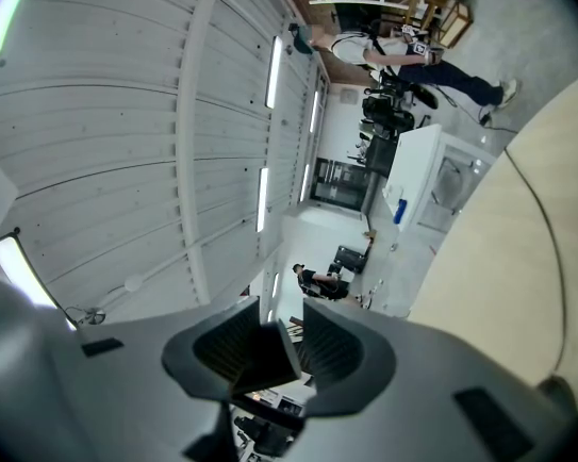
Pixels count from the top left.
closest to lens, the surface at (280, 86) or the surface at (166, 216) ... surface at (166, 216)
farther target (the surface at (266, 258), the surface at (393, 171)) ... surface at (266, 258)
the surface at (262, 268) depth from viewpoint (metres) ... 4.21
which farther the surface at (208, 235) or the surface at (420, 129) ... surface at (208, 235)
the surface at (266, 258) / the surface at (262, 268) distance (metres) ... 0.39
